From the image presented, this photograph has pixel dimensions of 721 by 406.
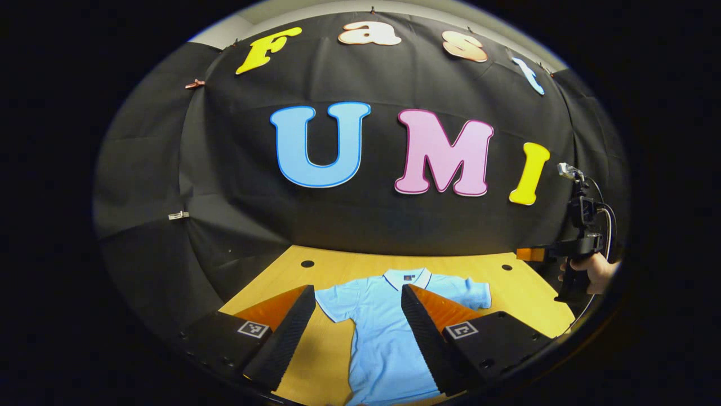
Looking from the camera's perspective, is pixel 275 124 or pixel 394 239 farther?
pixel 394 239

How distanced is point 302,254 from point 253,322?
665 mm

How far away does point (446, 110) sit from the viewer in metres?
0.48

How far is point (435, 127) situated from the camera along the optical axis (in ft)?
1.65

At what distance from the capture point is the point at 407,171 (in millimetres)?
552

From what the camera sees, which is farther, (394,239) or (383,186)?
(394,239)

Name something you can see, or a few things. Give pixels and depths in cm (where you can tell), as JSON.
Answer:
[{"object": "light wooden table", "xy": [524, 296]}, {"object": "light blue polo shirt", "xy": [383, 344], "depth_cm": 29.0}]

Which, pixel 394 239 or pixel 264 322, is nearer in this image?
pixel 264 322

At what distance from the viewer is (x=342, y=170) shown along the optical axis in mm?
553

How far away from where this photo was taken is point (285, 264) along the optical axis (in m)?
0.60

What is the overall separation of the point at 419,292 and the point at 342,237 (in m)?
0.58

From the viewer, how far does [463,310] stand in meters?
0.09

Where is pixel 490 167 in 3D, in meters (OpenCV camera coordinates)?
(0.457, -0.163, 0.531)

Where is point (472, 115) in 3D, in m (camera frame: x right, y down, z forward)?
(0.380, -0.365, 0.478)

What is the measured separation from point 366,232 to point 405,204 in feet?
0.62

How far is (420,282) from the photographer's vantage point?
0.52 meters

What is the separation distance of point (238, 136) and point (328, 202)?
1.527 ft

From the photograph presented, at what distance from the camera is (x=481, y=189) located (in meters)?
0.56
